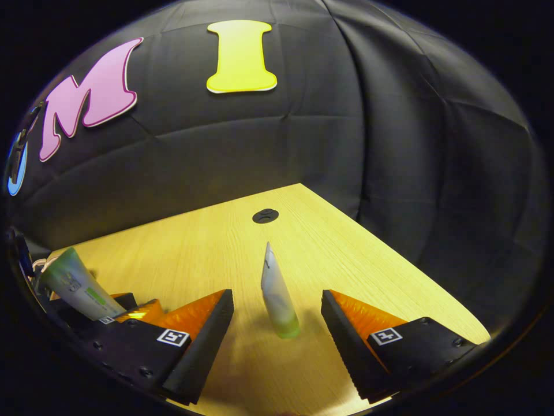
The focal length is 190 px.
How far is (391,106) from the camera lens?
384mm

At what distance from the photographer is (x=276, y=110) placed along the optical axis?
15.33 inches

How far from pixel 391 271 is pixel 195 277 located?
0.902 feet

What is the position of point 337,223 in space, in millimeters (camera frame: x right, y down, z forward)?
(111, 31, 323)

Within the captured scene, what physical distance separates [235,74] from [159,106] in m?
0.184

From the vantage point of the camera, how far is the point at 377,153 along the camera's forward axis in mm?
489

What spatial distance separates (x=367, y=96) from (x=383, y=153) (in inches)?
8.44

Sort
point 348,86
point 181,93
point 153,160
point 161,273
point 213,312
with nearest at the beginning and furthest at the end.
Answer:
point 213,312 → point 161,273 → point 181,93 → point 153,160 → point 348,86

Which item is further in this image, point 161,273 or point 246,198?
point 246,198

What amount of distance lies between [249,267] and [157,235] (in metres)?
0.268

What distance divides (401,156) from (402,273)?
0.414 meters

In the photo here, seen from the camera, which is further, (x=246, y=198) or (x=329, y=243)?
(x=246, y=198)

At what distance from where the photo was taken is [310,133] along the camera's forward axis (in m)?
0.453

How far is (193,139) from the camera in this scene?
36.0 centimetres

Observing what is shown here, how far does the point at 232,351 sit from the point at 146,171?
435 mm

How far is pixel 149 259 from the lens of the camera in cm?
28.6

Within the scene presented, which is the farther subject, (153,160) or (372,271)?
(153,160)

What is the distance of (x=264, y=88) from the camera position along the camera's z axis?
1.141 feet

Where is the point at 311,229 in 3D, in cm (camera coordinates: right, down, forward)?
(6.1, 4.3, 31.8)

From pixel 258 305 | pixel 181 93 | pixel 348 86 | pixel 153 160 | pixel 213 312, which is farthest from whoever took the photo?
pixel 348 86

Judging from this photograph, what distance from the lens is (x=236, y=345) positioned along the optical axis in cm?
13.5

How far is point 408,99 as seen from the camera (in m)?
0.335

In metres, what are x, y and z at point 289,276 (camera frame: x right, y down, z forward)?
(0.016, 0.100, 0.225)
